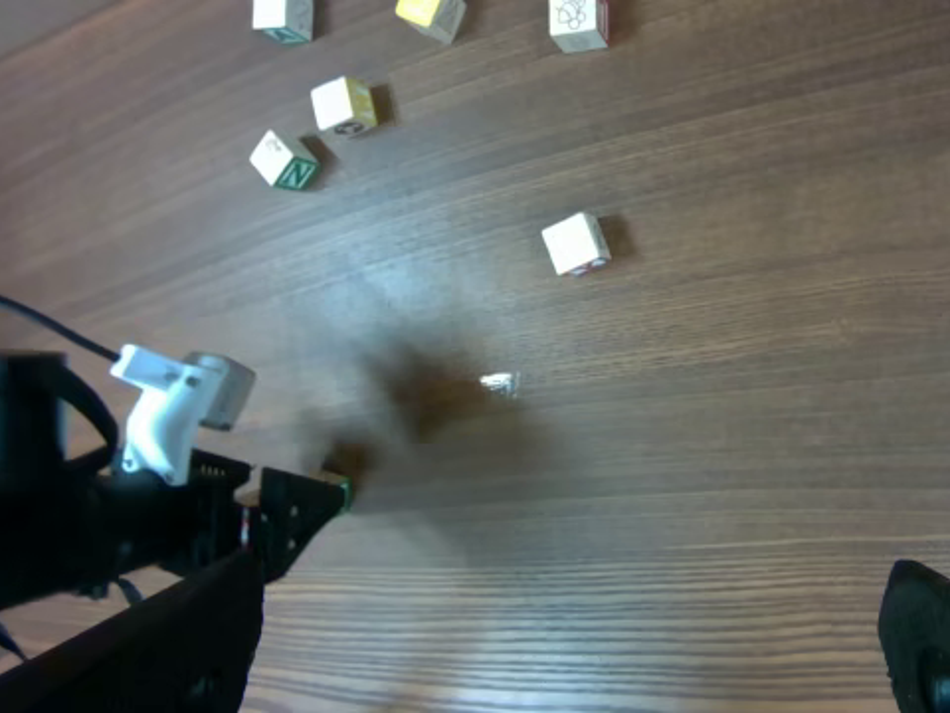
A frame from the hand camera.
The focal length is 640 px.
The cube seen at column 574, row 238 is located 32.7 cm from the end effector's fingertips.
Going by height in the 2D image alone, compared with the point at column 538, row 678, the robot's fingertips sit higher.
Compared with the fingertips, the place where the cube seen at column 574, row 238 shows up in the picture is higher.
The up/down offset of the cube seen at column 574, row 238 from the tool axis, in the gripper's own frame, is 3.0 cm down.
